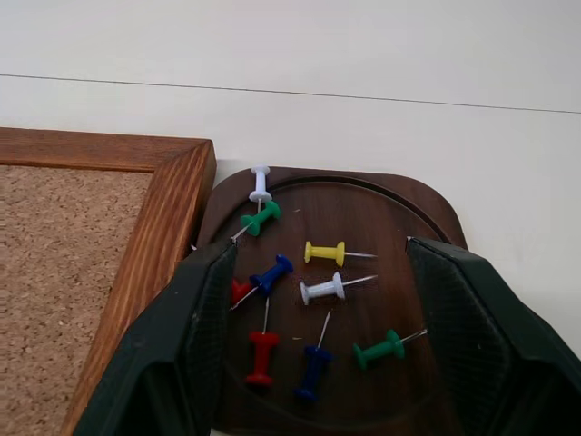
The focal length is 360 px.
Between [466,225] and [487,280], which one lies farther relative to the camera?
[466,225]

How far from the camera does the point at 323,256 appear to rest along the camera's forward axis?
5.03 inches

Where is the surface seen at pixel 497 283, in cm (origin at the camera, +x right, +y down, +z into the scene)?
(4.2, 1.3, 7.0)

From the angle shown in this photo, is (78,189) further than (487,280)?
Yes

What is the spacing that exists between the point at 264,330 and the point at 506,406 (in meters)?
0.067

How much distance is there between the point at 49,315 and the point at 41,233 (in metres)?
0.031

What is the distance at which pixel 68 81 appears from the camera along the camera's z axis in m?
0.192

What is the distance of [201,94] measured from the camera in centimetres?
19.3

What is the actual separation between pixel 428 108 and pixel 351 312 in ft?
0.437

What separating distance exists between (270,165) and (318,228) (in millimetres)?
43

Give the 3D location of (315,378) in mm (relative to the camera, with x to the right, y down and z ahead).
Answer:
(9, 47, 102)

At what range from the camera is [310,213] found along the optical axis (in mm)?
140

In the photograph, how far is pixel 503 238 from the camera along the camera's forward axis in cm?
14.6

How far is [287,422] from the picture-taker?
3.78 inches

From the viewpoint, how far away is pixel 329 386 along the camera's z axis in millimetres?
103

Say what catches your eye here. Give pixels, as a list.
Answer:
- pushpins (325, 252)

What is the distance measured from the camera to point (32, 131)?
147 millimetres

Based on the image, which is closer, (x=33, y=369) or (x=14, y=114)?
(x=33, y=369)
